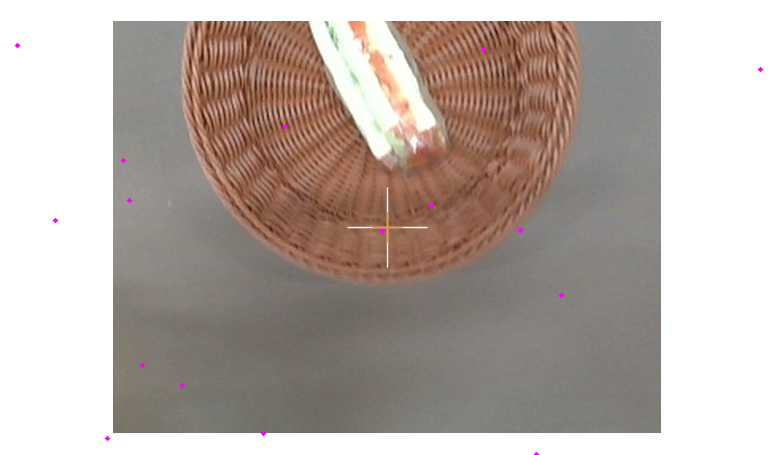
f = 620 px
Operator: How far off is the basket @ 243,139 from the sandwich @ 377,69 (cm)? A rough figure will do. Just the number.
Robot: 15
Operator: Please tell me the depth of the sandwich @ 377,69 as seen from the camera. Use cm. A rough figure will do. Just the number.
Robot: 42
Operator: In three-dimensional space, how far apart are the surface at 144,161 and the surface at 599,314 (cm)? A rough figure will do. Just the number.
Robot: 43
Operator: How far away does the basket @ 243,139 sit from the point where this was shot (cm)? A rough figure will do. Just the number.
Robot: 51
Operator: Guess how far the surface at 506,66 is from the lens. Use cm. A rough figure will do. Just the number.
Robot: 50
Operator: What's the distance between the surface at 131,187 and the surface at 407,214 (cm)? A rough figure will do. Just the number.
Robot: 25
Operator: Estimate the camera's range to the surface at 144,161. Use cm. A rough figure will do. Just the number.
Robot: 54
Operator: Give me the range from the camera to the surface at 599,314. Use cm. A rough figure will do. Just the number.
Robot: 57
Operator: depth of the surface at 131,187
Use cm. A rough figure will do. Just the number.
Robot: 55
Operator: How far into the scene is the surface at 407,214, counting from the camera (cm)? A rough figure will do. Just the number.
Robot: 53
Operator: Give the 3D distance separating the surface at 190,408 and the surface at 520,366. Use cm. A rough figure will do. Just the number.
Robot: 33
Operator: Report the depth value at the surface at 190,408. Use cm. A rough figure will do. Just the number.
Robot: 61
